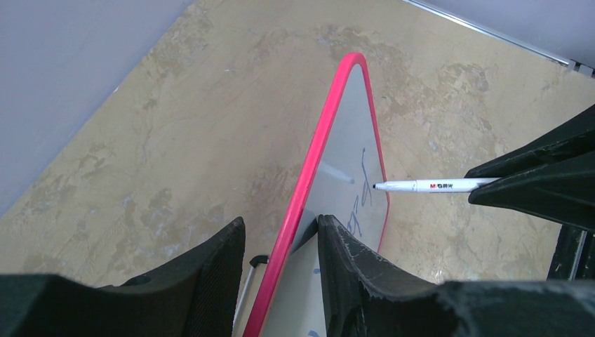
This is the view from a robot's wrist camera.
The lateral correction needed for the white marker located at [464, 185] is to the right.
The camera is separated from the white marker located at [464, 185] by 20.8 cm.
